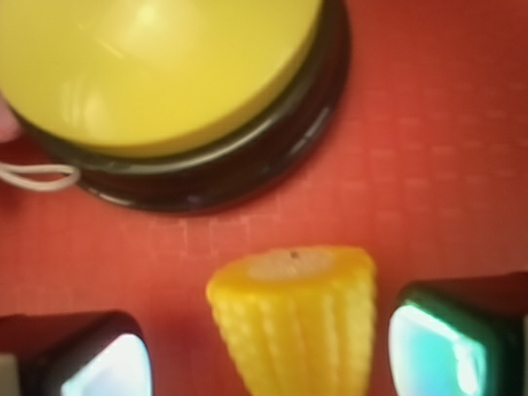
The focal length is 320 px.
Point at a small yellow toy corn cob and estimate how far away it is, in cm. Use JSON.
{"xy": [293, 310], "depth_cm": 5.5}
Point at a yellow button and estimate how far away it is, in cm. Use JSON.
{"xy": [124, 66], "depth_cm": 5.4}
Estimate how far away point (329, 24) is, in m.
0.066
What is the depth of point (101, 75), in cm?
5.4
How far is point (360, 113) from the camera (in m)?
0.089
